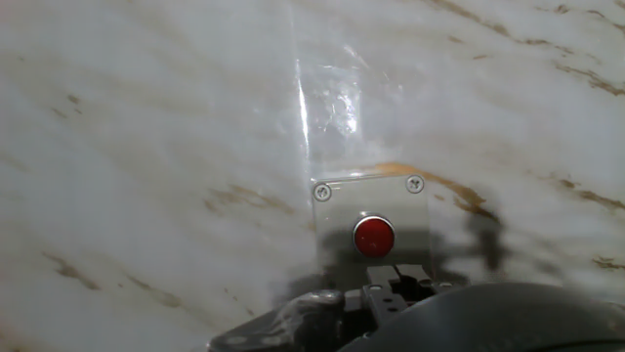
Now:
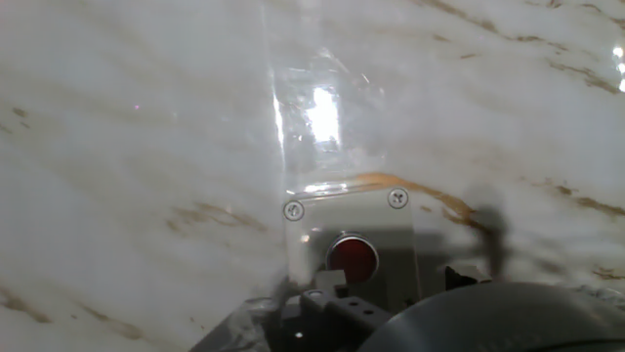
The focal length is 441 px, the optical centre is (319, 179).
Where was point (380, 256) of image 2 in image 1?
[397, 234]
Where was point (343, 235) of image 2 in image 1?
[366, 214]
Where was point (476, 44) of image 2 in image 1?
[488, 46]
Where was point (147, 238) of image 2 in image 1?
[186, 216]
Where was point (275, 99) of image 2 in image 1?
[301, 92]
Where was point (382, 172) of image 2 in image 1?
[399, 162]
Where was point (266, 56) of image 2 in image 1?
[295, 53]
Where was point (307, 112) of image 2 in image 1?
[331, 105]
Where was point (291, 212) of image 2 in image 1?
[320, 194]
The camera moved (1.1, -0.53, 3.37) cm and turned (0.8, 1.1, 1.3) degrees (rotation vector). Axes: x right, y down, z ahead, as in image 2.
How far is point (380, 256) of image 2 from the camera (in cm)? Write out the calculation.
In image 1: (397, 234)
Lens distortion: small
With the camera's turn undone = (397, 234) rotated by (-0.8, -1.1, -1.3) degrees = (390, 238)
Parallax in y = 238 - 256 = -18 px
Pixels from centre = 238 - 179 = 59 px
Depth = (focal length · move down - pixels from centre · move ahead) / parallax = (441 · (-0.53) - 59 · 3.37) / (-18) = (-233.73 - 198.83) / (-18) = -432.56 / (-18) = 24.0 cm
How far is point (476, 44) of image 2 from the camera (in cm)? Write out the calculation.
In image 1: (488, 46)
Lens distortion: small
With the camera's turn undone = (488, 46) rotated by (-0.8, -1.1, -1.3) degrees = (475, 50)
Parallax in y = 50 - 44 = 6 px, too small to triangulate
Estimated depth ≈ 33.3 cm
